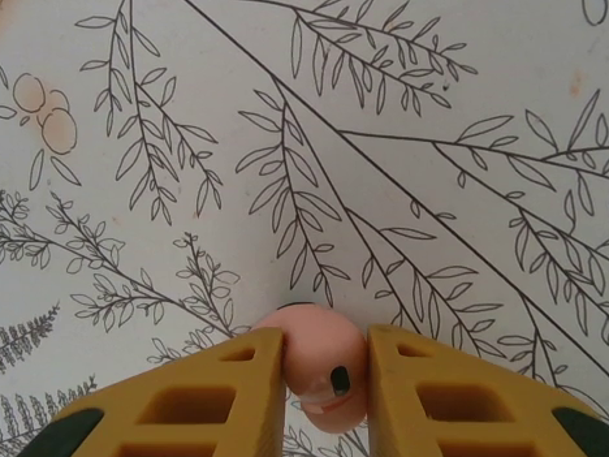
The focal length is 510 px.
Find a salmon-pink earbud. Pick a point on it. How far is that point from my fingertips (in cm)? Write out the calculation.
Where the fingertips would meet: at (325, 352), depth ≈ 9.4 cm
Salmon-pink earbud: at (318, 356), depth ≈ 8.4 cm
Forward = object depth - fingertip depth = 8.4 - 9.4 = -1.0 cm
Right of the fingertips ≈ -0.1 cm
Down from the fingertips ≈ -0.3 cm
Straight-line distance = √(forward² + right² + down²) = √((-1.0)² + (-0.1)² + (-0.3)²) = 1.0 cm
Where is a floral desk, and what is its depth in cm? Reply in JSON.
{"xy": [452, 48], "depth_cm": 8.4}
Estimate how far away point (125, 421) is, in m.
0.061
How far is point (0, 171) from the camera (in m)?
0.113
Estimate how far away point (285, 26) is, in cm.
9.1
